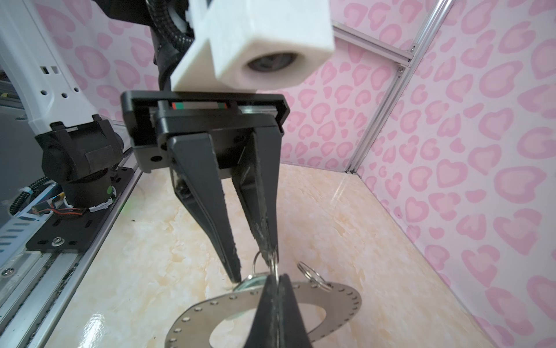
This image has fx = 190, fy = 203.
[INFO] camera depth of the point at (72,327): 9.3 in.
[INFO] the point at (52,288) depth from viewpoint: 10.1 in.
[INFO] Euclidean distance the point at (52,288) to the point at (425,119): 34.2 in.
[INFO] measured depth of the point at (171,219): 15.2 in.
